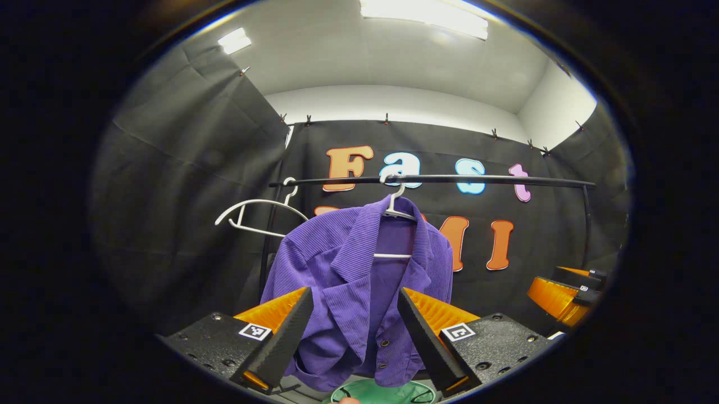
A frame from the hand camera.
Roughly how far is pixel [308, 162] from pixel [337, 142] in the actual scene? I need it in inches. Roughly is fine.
Best guess: 9 inches.

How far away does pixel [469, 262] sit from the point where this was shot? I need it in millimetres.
Around 726 millimetres.

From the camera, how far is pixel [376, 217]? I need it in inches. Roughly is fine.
Pixel [376, 217] sits about 12 inches away.

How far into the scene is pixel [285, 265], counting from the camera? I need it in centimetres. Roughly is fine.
Around 24 centimetres.

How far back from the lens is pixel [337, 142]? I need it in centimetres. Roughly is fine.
The camera is 104 centimetres from pixel [337, 142].

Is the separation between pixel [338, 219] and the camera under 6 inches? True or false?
false

